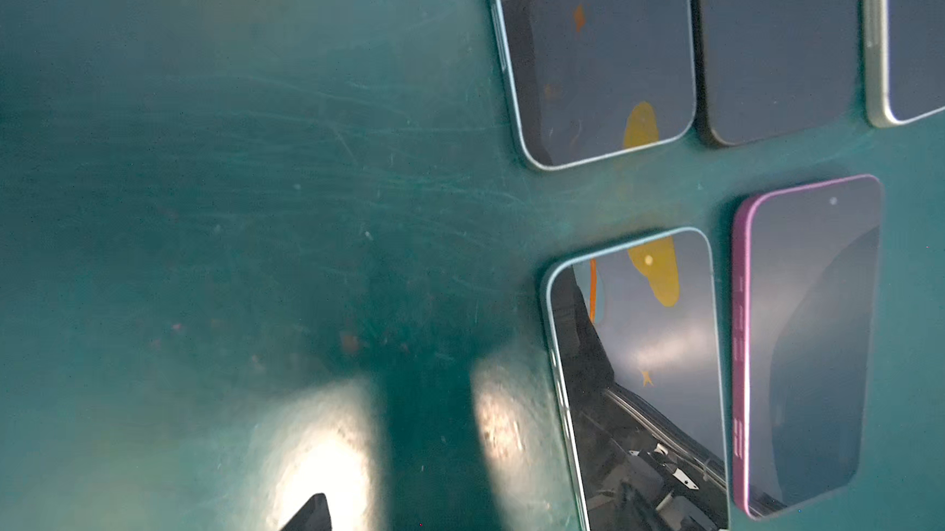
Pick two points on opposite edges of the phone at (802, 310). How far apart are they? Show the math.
True size ≈ 15.1 cm
Endpoints: (792, 507), (809, 184)
Size in pixels = √((809 − 792)² + (507 − 184)²) = 323 px
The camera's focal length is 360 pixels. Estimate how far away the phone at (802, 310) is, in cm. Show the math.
Depth = focal length × true size ÷ size in pixels = 360 × 15.1 ÷ 323 = 16.8 cm
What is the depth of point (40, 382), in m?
0.111
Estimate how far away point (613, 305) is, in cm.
14.4
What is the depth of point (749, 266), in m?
0.156
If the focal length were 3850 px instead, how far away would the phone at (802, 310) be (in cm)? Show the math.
Depth = focal length × true size ÷ size in pixels = 3850 × 15.1 ÷ 323 = 180.0 cm
